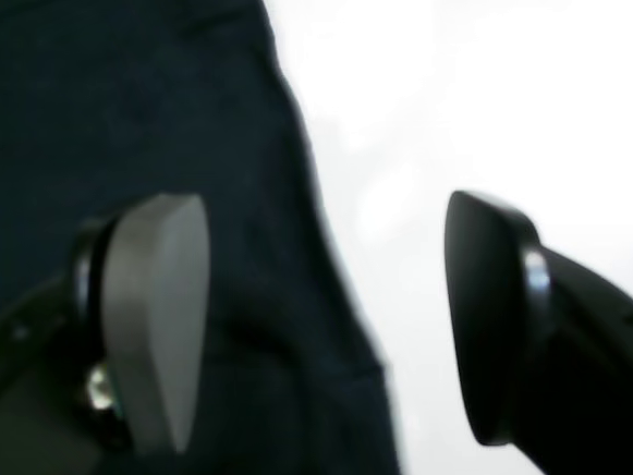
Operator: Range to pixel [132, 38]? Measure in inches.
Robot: 8.2 inches
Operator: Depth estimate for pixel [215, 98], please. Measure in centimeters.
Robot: 20.4 centimeters
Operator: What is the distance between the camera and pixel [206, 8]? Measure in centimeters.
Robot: 20.3 centimeters
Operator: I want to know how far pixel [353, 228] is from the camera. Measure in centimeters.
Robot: 19.7 centimeters
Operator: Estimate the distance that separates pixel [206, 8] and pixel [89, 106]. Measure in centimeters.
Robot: 5.2 centimeters
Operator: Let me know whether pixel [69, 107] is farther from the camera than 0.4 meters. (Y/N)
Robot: N
